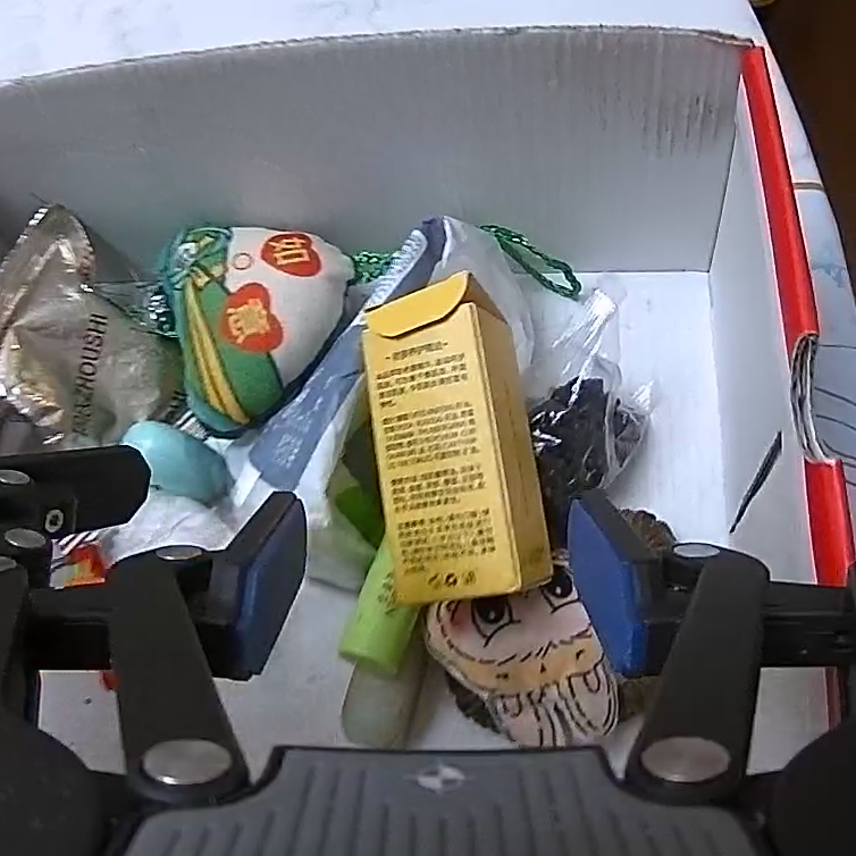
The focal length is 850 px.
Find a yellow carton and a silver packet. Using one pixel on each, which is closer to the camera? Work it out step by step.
Yellow carton: pixel (449, 420), depth ≈ 20.0 cm
Silver packet: pixel (45, 343), depth ≈ 26.8 cm
Comparison: 20.0 < 26.8
Answer: yellow carton
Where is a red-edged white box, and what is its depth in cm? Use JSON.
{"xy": [631, 148], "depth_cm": 25.4}
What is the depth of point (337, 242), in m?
0.304
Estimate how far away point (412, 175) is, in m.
0.273
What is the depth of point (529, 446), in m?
0.211
